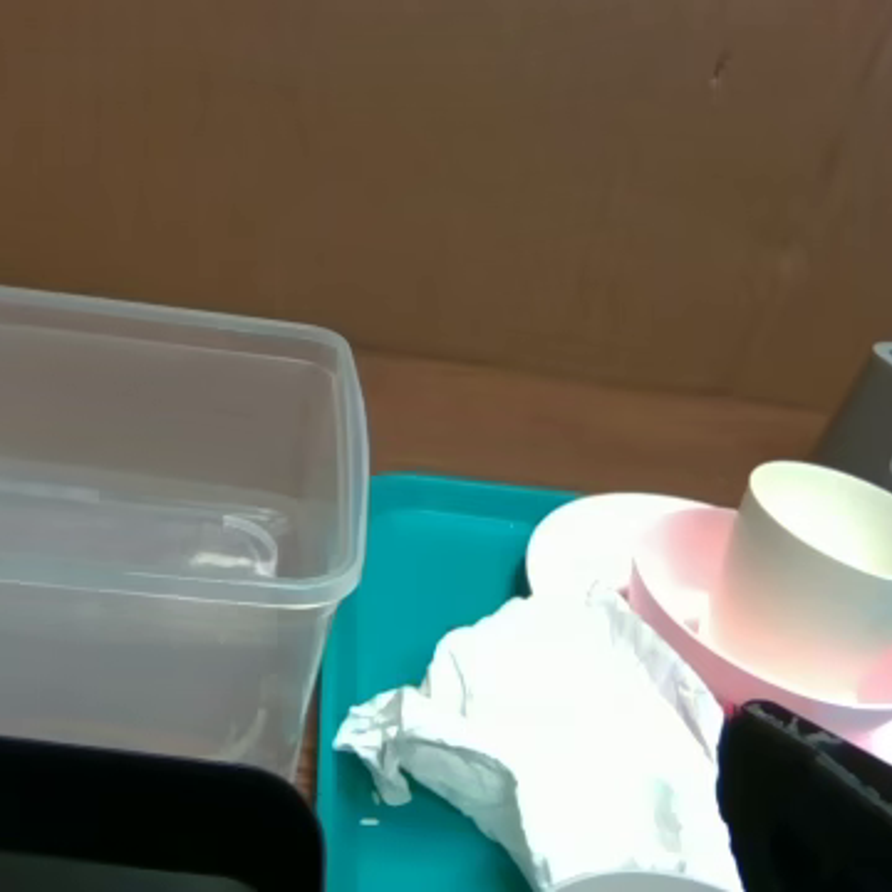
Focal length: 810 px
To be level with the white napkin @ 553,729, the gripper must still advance 12.7 cm.
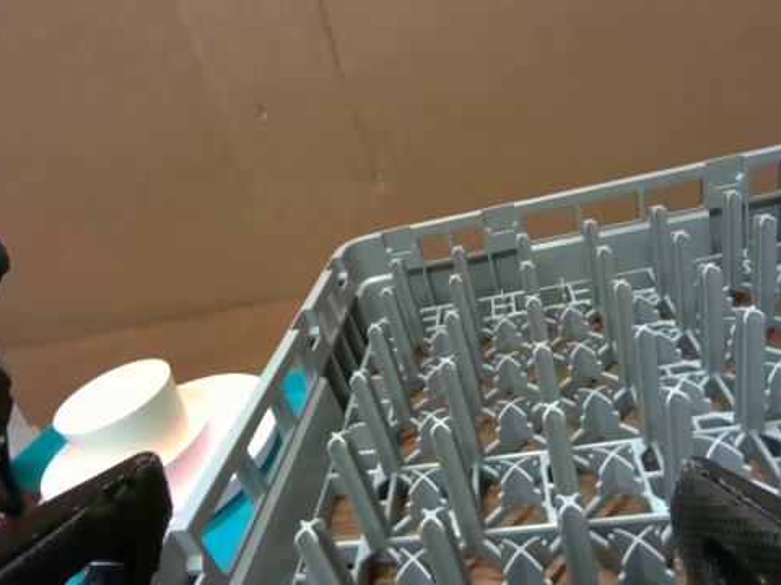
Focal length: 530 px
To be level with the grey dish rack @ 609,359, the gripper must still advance 25.8 cm.
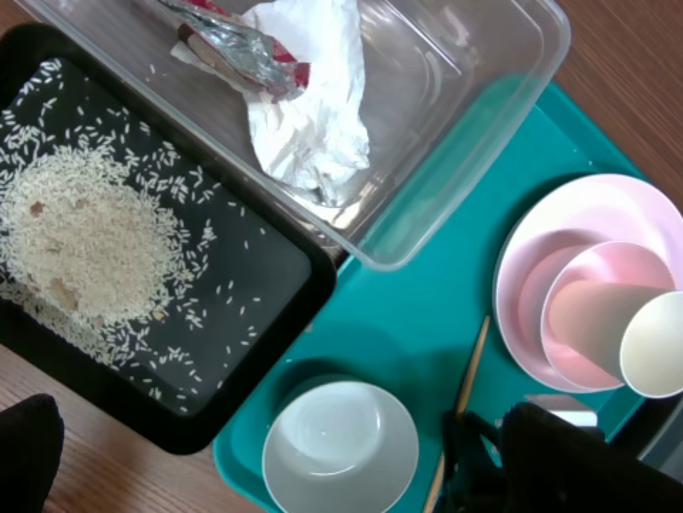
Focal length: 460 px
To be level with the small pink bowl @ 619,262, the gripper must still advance 25.4 cm.
